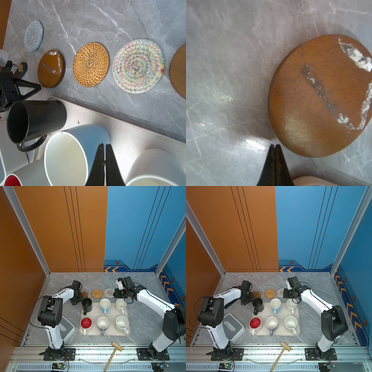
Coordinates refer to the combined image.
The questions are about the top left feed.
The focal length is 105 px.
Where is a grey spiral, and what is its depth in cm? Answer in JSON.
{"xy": [33, 36], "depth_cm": 37.3}
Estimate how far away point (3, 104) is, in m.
0.228
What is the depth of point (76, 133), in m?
0.156
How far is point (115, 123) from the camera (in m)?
0.228
